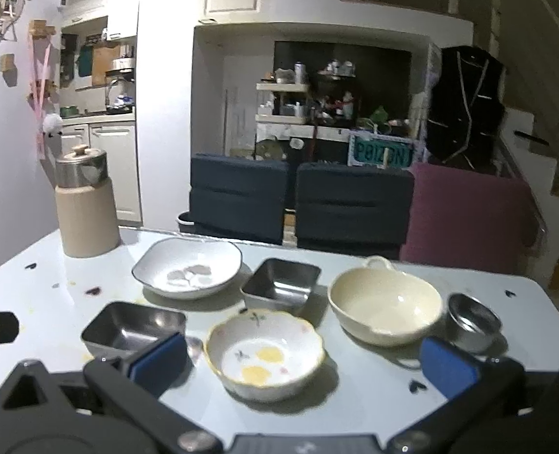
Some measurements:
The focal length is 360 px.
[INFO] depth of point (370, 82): 2.17 m
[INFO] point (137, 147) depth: 2.28 m
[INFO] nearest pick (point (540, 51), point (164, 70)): point (540, 51)
